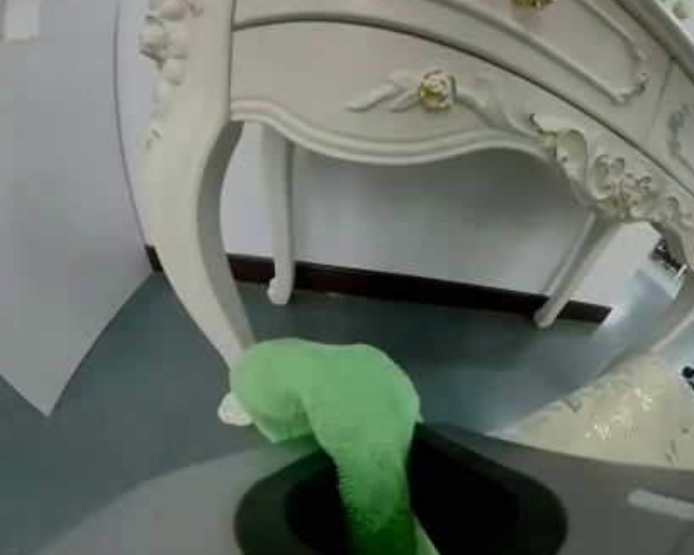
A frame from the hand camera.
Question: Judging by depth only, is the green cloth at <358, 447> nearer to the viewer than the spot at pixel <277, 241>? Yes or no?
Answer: Yes.

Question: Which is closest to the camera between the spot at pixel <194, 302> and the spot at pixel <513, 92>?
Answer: spot at pixel <513, 92>

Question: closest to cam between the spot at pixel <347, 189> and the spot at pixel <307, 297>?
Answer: spot at pixel <347, 189>

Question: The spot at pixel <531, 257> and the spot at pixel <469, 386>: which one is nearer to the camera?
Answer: spot at pixel <469, 386>

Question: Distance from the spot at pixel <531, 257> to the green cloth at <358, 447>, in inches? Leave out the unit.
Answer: 35.4

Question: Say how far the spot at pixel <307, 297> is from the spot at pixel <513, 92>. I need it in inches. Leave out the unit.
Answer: 29.5

